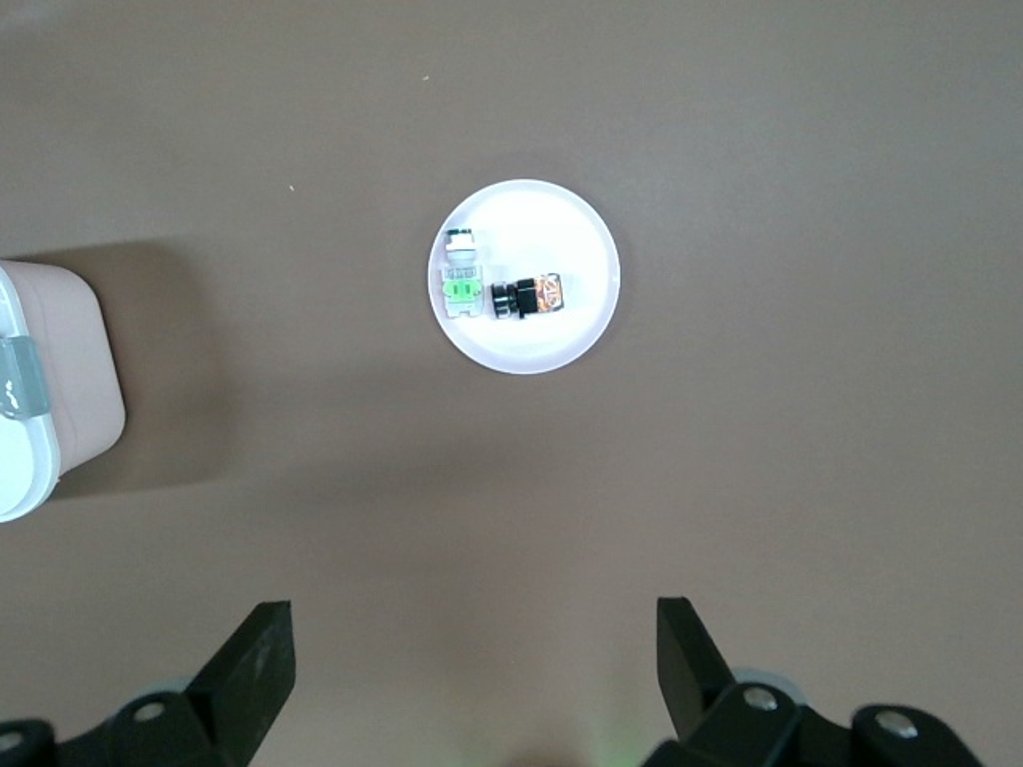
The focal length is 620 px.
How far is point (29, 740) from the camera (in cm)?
9.6
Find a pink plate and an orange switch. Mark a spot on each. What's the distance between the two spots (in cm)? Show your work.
Pink plate: pixel (544, 221), depth ~ 59.5 cm
Orange switch: pixel (528, 298), depth ~ 59.3 cm
Offset in the image plane ~ 7.6 cm
Depth offset = 59.5 - 59.3 = 0.2 cm
Distance = sqrt(offset in the image plane**2 + depth offset**2) = sqrt(7.6**2 + 0.2**2) = 7.6 cm
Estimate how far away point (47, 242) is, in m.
0.620
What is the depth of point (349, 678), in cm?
69.7
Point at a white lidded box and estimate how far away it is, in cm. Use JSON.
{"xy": [40, 400], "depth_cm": 49.5}
